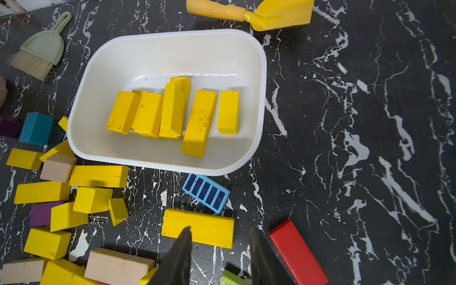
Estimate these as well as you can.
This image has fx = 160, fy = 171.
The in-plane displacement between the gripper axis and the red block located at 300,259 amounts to three inches right and four inches down.
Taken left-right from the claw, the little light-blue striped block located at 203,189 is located one inch left.
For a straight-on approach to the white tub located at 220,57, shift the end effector zero inches left and four inches up.
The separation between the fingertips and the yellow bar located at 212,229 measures four inches.
